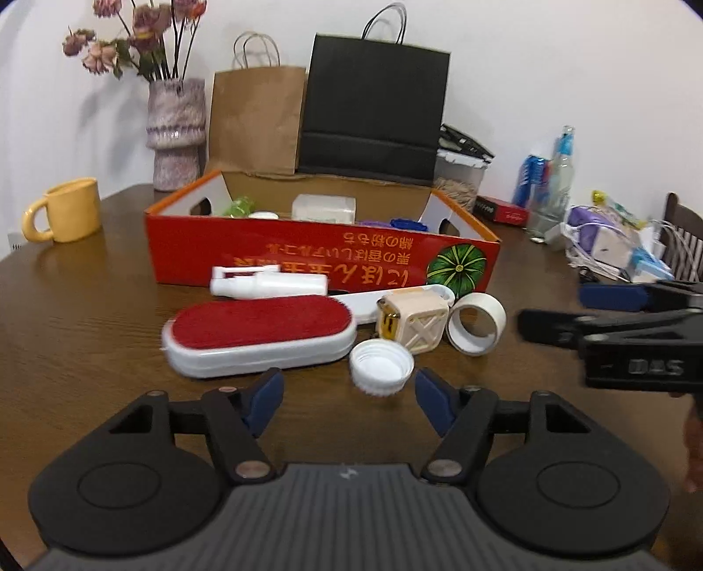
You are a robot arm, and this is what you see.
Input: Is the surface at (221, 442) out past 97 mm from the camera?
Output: no
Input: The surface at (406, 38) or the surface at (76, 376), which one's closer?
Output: The surface at (76, 376) is nearer the lens.
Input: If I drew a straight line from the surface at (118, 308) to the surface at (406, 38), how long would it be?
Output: Close to 697 mm.
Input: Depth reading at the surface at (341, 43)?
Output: Depth: 460 mm.
